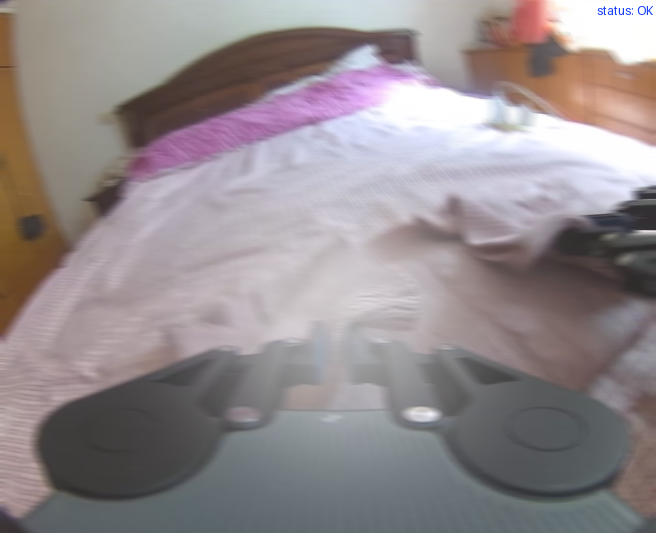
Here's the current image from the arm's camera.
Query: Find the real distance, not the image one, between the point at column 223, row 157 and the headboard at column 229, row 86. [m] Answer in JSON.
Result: {"answer_m": 0.8}
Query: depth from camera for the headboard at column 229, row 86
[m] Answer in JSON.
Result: {"answer_m": 1.6}
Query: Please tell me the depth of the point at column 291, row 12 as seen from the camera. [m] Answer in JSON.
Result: {"answer_m": 1.5}
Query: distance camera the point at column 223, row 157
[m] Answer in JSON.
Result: {"answer_m": 1.2}
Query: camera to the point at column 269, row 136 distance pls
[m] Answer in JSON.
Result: {"answer_m": 1.3}
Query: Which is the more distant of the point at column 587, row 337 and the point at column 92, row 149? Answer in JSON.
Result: {"answer": "point at column 92, row 149"}
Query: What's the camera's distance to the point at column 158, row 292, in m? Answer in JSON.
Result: {"answer_m": 0.3}
